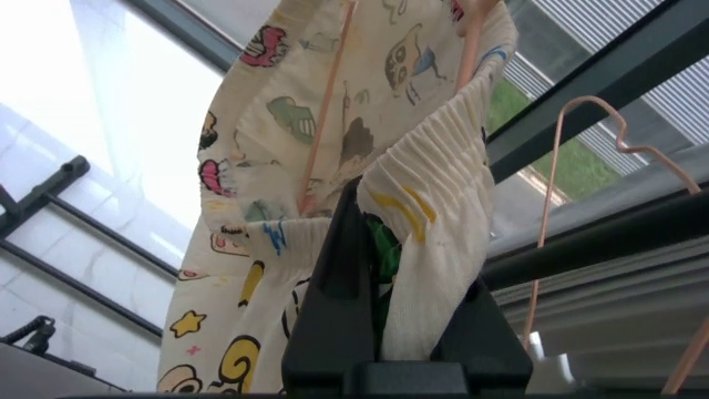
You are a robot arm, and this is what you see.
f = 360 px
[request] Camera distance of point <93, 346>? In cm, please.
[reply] approximately 83.7 cm
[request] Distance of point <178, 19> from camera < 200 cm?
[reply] yes
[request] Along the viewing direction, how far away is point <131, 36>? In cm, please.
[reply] approximately 101.2 cm
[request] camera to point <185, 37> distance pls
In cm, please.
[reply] approximately 105.3 cm
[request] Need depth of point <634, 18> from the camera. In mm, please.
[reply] approximately 645 mm
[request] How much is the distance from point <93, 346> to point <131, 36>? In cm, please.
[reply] approximately 83.9 cm
